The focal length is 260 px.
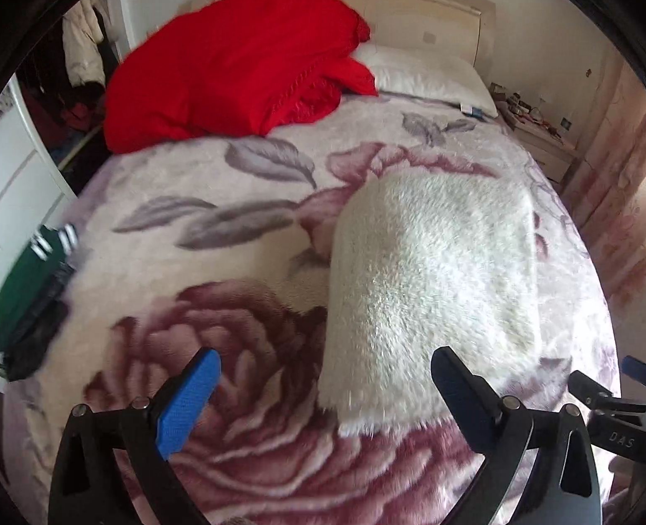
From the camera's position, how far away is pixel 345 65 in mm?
601

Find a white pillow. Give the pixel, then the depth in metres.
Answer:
[426,73], 0.686 metres

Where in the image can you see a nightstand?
(543, 136)

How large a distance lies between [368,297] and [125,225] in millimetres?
474

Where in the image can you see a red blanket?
(239,61)

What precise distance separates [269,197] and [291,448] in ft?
1.209

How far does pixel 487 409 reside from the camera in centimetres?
6.2

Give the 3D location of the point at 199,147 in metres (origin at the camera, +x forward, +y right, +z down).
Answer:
(0.518, -0.297, -0.281)

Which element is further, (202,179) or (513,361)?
(202,179)

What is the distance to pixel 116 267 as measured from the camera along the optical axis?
33.3 centimetres

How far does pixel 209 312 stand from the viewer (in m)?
0.295

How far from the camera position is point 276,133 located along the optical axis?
1.762 feet

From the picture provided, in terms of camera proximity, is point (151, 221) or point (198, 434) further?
point (151, 221)

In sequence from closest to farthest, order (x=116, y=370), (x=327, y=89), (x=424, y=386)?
(x=424, y=386) < (x=116, y=370) < (x=327, y=89)

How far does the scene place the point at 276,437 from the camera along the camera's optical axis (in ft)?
0.704

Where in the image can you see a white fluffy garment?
(435,282)

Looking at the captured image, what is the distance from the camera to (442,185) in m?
0.250

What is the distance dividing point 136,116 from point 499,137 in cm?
112.4

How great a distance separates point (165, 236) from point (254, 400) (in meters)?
0.302

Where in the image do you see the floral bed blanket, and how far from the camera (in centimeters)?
[222,248], 35.3 centimeters

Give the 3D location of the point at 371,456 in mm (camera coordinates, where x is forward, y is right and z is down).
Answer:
(201, 50, 197)

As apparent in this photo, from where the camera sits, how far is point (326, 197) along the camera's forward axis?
1.364ft
